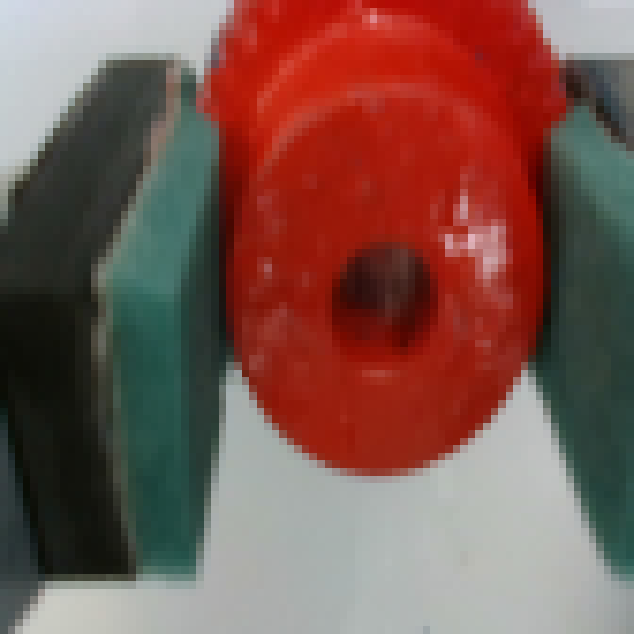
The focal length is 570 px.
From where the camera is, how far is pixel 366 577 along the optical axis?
0.324 metres

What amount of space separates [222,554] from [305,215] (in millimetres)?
279

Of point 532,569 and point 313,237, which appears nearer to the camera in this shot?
point 313,237

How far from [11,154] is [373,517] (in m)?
0.272

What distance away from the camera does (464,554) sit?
0.323 m

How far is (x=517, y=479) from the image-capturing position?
309mm

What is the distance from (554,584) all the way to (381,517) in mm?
141

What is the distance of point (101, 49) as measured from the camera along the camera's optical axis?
242mm

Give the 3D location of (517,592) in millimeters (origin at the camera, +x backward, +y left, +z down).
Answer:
(-338, -130, 180)

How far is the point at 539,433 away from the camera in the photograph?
302 millimetres

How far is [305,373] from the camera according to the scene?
0.093 m

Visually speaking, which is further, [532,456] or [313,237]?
[532,456]

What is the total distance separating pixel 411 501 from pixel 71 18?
12.05 inches

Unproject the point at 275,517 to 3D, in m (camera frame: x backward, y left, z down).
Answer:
(-0.305, 0.025, 0.111)

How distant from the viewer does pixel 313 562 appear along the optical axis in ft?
1.044

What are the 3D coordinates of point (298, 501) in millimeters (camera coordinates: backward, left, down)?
(-302, 12, 101)

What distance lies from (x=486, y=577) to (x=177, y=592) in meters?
0.195

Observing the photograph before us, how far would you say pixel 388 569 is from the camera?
0.323 m

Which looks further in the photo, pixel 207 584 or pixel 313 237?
pixel 207 584

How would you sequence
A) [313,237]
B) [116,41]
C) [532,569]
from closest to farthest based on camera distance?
1. [313,237]
2. [116,41]
3. [532,569]

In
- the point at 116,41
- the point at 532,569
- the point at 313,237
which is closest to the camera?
the point at 313,237

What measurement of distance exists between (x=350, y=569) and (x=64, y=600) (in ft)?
0.608

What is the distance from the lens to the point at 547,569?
33.4 cm
